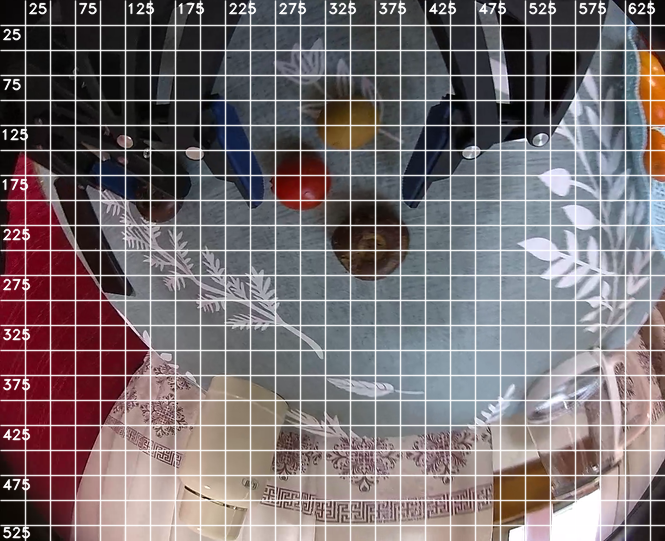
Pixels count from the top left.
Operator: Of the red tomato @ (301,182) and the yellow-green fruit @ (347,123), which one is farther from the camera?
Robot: red tomato
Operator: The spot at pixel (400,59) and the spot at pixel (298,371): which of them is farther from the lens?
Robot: spot at pixel (298,371)
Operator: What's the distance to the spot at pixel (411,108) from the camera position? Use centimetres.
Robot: 10.6
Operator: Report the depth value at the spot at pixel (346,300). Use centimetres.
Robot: 18.9
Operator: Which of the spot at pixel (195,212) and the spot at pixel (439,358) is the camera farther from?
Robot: spot at pixel (439,358)
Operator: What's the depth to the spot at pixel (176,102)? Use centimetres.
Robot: 4.8
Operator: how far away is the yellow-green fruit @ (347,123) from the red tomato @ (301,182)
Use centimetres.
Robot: 3.7
